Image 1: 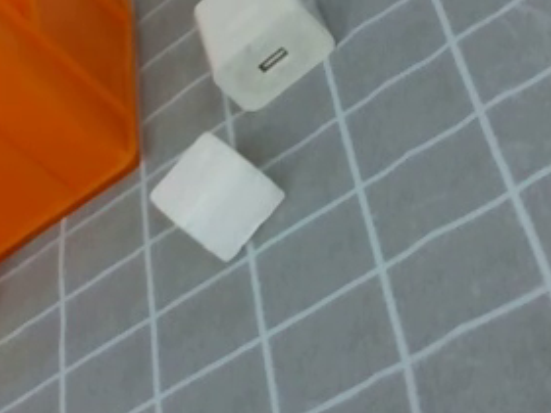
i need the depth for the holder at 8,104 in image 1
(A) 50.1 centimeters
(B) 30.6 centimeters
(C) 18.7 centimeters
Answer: (A) 50.1 centimeters
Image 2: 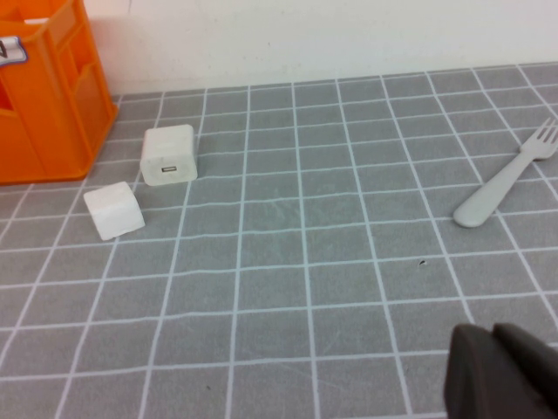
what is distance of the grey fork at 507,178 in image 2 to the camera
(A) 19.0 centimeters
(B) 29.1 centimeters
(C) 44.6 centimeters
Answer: (C) 44.6 centimeters
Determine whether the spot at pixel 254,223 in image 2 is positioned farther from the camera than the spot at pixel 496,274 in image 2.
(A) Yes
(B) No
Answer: (A) Yes
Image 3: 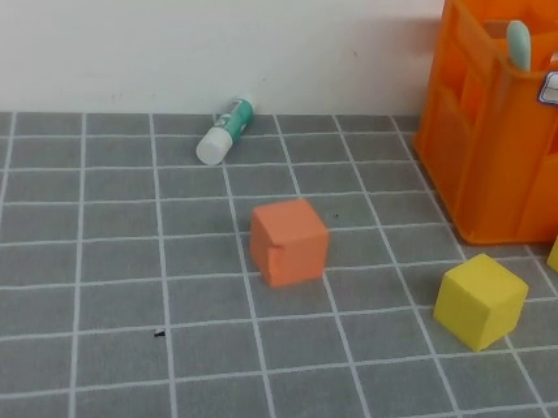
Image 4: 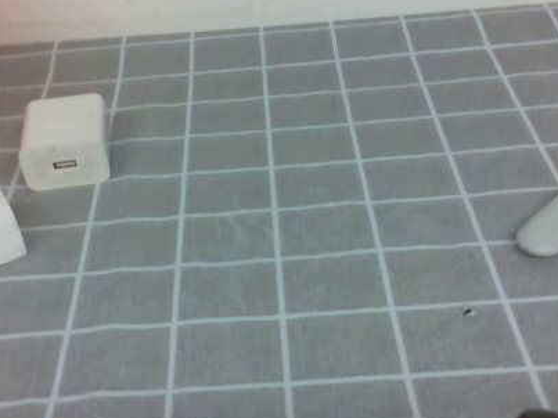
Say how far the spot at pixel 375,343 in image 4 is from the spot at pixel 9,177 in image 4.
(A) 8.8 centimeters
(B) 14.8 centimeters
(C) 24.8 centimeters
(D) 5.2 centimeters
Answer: (C) 24.8 centimeters
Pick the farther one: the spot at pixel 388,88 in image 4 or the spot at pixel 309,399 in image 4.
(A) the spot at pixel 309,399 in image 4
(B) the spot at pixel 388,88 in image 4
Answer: (B) the spot at pixel 388,88 in image 4
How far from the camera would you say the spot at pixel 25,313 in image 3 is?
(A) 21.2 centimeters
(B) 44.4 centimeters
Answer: (B) 44.4 centimeters
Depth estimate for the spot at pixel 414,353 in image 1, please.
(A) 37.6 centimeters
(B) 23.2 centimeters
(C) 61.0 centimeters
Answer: (A) 37.6 centimeters
